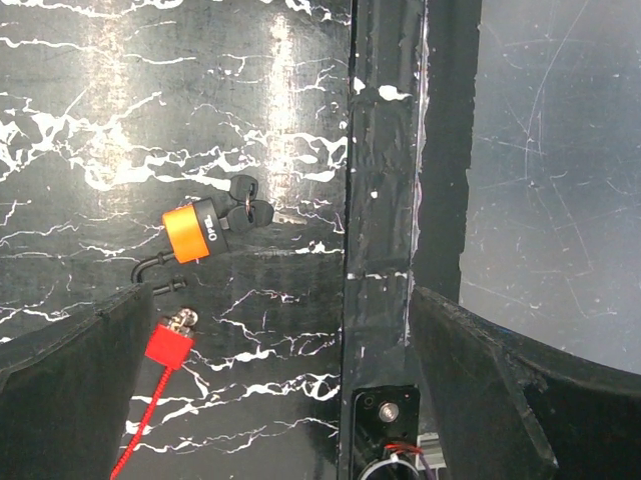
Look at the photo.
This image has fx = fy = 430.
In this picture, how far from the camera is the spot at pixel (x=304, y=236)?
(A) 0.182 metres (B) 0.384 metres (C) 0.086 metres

(B) 0.384 metres

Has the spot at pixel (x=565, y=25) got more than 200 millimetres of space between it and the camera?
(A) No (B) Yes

(B) Yes

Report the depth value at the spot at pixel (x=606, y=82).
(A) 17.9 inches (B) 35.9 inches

(A) 17.9 inches

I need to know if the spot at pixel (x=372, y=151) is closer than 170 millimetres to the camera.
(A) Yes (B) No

(B) No

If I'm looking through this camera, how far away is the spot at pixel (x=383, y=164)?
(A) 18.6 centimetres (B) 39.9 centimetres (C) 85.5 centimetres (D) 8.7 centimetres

(B) 39.9 centimetres

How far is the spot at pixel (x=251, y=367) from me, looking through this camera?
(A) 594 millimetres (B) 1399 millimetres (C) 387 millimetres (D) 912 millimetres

(C) 387 millimetres

